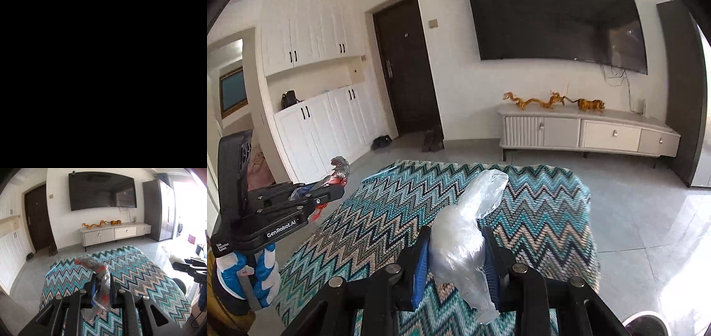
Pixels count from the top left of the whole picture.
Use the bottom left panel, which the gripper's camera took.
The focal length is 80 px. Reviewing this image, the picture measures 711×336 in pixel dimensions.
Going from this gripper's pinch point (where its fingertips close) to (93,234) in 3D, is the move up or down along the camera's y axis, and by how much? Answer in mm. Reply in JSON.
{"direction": "up", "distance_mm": 405}

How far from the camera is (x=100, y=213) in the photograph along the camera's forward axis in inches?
59.80

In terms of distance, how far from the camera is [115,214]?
5.422ft

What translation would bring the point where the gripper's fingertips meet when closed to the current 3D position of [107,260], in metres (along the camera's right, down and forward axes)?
(0.030, -0.005, 0.321)

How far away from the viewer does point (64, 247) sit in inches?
64.21

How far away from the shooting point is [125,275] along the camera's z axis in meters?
0.343

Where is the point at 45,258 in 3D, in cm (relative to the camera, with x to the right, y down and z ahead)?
(-132.5, 6.9, 148.0)

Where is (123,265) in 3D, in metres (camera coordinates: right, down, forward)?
(0.111, 0.053, 0.402)

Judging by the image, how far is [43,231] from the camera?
1.729 metres

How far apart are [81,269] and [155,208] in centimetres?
221.3

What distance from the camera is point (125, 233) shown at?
164.9 cm

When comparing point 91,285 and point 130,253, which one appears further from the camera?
point 130,253

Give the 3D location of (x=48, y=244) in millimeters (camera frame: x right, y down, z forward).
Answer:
(-1608, -330, 1953)

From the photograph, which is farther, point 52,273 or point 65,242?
point 65,242

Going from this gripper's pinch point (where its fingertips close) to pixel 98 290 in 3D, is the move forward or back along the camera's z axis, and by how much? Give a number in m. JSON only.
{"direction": "back", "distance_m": 0.032}

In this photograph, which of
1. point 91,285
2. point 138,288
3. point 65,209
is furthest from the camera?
point 65,209

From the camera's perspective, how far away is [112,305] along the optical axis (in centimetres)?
6.6

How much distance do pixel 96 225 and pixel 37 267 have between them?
4.946 ft

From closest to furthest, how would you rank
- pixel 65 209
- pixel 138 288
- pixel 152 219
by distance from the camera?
pixel 138 288 → pixel 65 209 → pixel 152 219

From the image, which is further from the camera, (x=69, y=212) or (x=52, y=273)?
(x=69, y=212)

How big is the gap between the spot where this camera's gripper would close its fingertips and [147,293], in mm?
236

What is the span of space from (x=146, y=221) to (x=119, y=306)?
249.6 centimetres

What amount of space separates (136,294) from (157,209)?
7.015 feet

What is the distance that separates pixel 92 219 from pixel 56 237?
0.861 meters

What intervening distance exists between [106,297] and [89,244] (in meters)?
1.445

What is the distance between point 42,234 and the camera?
1.753 metres

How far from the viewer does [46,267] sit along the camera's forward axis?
1198 millimetres
